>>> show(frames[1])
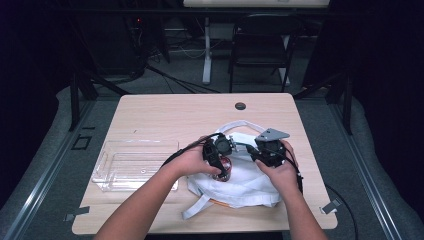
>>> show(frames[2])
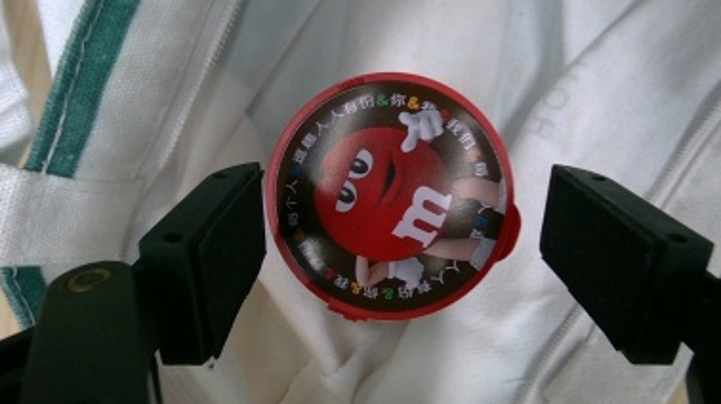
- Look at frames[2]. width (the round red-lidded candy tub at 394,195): 0.064 m.
